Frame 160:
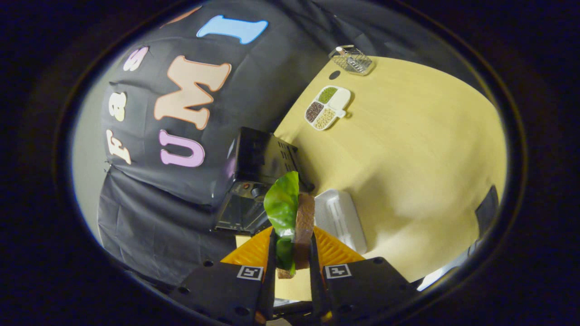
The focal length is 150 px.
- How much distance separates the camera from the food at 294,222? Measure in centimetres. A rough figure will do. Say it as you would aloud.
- Eleven centimetres
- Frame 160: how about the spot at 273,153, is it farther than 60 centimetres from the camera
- No
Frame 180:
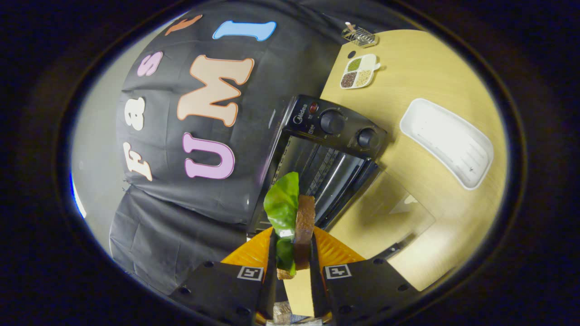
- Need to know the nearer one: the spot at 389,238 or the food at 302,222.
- The food at 302,222
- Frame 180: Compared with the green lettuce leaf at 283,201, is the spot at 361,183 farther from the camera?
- Yes
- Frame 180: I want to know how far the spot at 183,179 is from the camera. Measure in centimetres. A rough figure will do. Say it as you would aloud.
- Seventy-two centimetres
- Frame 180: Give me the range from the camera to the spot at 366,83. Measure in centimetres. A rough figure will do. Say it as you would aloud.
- Thirty centimetres
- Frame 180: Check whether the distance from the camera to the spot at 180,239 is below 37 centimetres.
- No
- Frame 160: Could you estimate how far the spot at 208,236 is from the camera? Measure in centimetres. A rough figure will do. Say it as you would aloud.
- Ninety centimetres
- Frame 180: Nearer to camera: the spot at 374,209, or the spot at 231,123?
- The spot at 374,209
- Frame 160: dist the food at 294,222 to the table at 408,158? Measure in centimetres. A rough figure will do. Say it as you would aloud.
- Twenty-three centimetres
